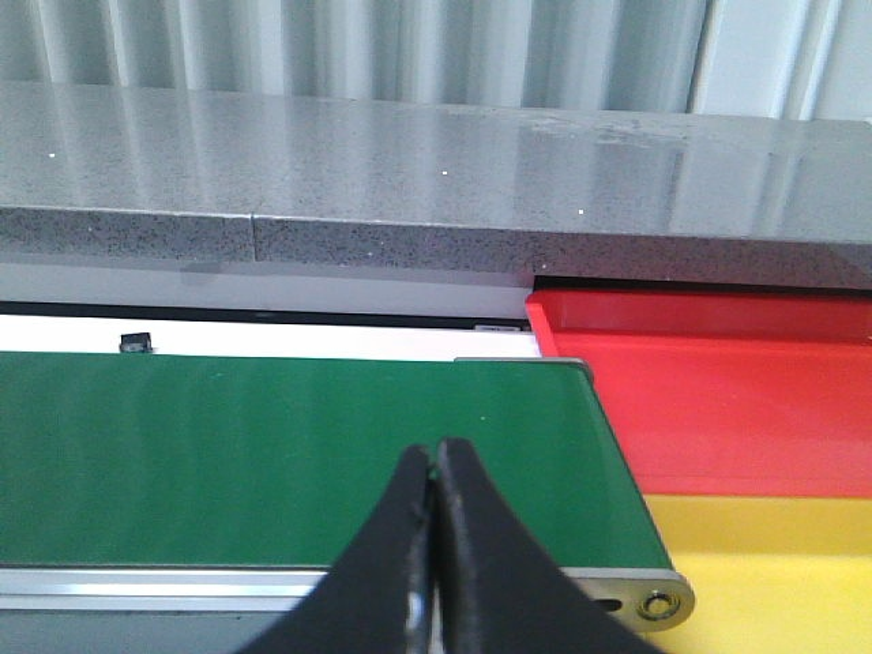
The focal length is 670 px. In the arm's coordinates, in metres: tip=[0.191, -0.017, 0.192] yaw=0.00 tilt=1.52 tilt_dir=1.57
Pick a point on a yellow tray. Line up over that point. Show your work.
Yellow tray: at (777, 572)
Going straight down, the gripper lands: below the picture
Offset right in the picture ≈ 0.168 m
Offset up in the picture ≈ 0.163 m
Picture right, in the arm's axes = (cos(yaw), sin(yaw)) = (cos(0.00), sin(0.00)) = (1.000, 0.000)
Picture up, in the arm's axes = (-sin(yaw), cos(yaw)) = (0.000, 1.000)
Move = offset right × picture right + offset up × picture up = 0.168 × (1.000, 0.000) + 0.163 × (0.000, 1.000) = (0.168, 0.163) m
Target = tip + move = (0.191, -0.017) + (0.168, 0.163) = (0.359, 0.146) m
Distance to move = √(0.168² + 0.163²) = 0.234 m
Lined up before the move (within 0.02 m)? 0.234 ≥ 0.02, so no
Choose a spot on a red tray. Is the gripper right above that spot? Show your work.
Red tray: at (722, 394)
Going straight down, the gripper lands: below the picture
Offset right in the picture ≈ 0.205 m
Offset up in the picture ≈ 0.329 m
Picture right, in the arm's axes = (cos(yaw), sin(yaw)) = (cos(0.00), sin(0.00)) = (1.000, 0.000)
Picture up, in the arm's axes = (-sin(yaw), cos(yaw)) = (0.000, 1.000)
Move = offset right × picture right + offset up × picture up = 0.205 × (1.000, 0.000) + 0.329 × (0.000, 1.000) = (0.205, 0.329) m
Target = tip + move = (0.191, -0.017) + (0.205, 0.329) = (0.396, 0.312) m
Distance to move = √(0.205² + 0.329²) = 0.388 m
Lined up (within 0.02 m)? 0.388 ≥ 0.02, so no
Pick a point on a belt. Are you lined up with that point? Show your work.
Belt: at (273, 438)
Going straight down, the gripper lands: below the picture
Offset right in the picture ≈ -0.077 m
Offset up in the picture ≈ 0.169 m
Picture right, in the arm's axes = (cos(yaw), sin(yaw)) = (cos(0.00), sin(0.00)) = (1.000, 0.000)
Picture up, in the arm's axes = (-sin(yaw), cos(yaw)) = (0.000, 1.000)
Move = offset right × picture right + offset up × picture up = -0.077 × (1.000, 0.000) + 0.169 × (0.000, 1.000) = (-0.077, 0.169) m
Target = tip + move = (0.191, -0.017) + (-0.077, 0.169) = (0.114, 0.152) m
Distance to move = √((-0.077)² + 0.169²) = 0.186 m
Lined up (within 0.02 m)? 0.186 ≥ 0.02, so no
